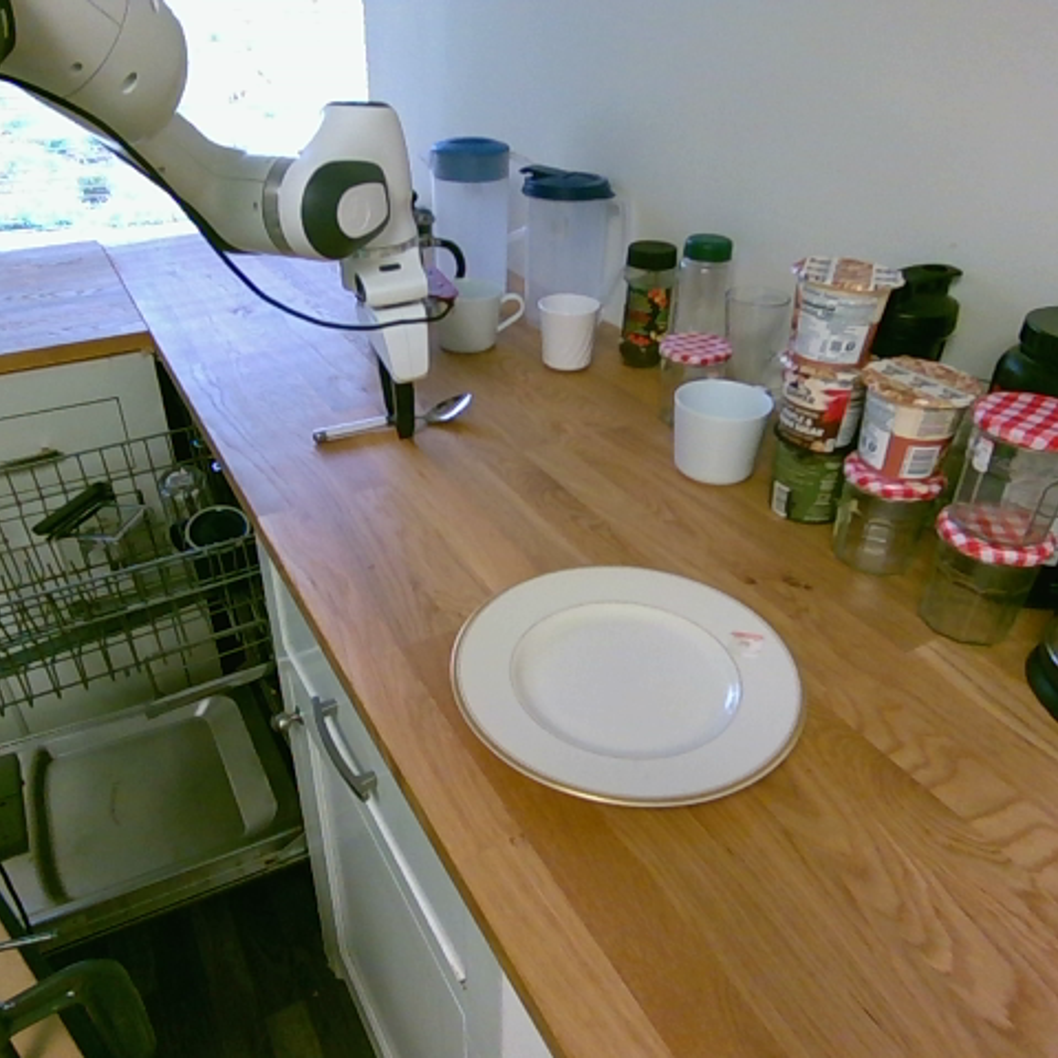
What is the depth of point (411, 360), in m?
0.855
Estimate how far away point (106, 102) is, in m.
0.562
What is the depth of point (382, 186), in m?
0.785
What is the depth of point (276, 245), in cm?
78.1
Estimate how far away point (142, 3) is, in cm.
54.4
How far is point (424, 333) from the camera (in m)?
0.848
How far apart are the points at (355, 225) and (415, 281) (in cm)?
8.7
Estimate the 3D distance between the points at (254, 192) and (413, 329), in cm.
18.9
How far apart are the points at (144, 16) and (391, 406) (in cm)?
51.9
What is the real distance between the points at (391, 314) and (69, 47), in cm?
36.6
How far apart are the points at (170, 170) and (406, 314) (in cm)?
24.2
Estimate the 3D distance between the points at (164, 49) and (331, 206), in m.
0.198
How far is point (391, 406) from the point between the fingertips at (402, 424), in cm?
3.4
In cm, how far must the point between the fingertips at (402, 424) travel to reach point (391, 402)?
3.6
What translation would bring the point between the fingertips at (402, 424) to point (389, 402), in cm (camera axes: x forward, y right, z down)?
1.5, -1.7, -2.8
